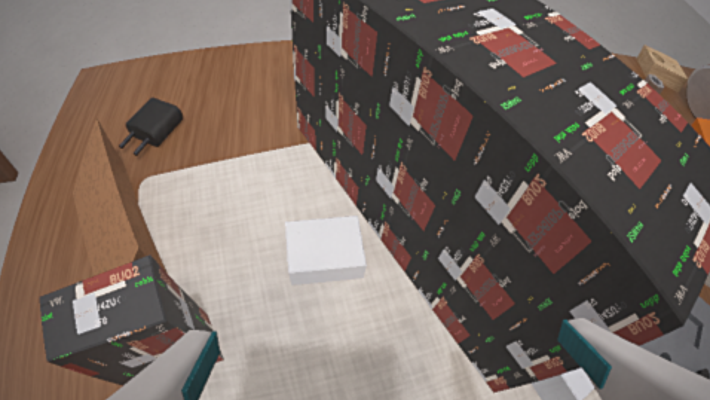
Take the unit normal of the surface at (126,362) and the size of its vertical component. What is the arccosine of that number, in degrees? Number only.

90

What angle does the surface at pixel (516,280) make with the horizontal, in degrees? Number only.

90

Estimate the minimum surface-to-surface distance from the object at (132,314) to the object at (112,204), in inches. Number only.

0.8

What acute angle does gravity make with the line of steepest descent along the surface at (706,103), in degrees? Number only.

0

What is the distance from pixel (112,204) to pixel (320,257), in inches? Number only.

5.2

